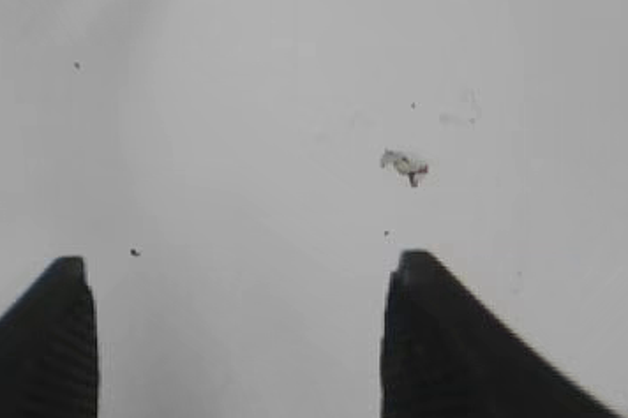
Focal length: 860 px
Q: Estimate the distance from the fingertips to the small paper scrap seen at [408, 164].
A: About 13 inches
